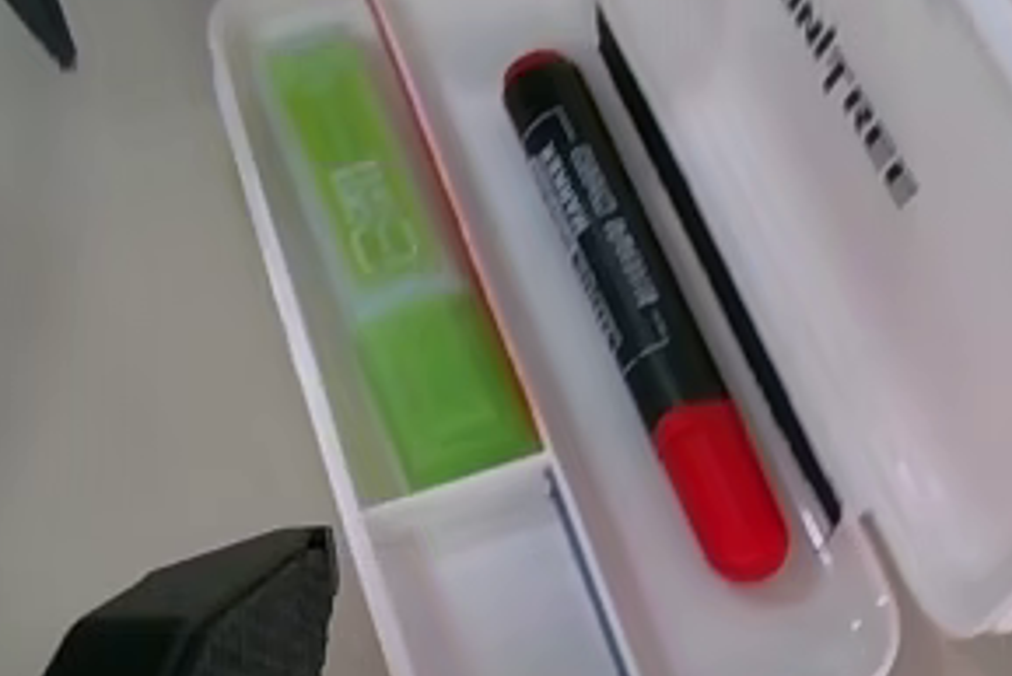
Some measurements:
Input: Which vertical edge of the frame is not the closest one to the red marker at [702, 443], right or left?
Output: Left
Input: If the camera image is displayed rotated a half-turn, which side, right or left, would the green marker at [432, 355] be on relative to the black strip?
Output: Right
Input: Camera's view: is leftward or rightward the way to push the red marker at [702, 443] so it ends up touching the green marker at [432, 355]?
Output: Leftward
